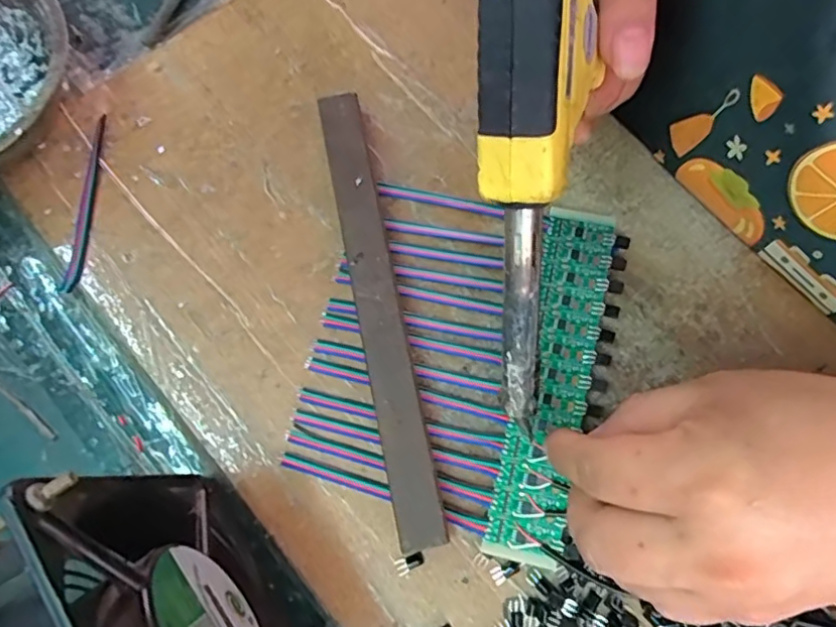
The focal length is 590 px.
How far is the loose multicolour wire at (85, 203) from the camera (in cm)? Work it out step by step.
Edges: (106, 115), (67, 293)
Actual size: about 9.1 cm
Size in the image = sqrt((106 - 67)^2 + (293 - 115)^2) = 182 px
Distance from the camera = focal length * actual size / size in the image = 590 * 9.1 / 182 = 29.5 cm
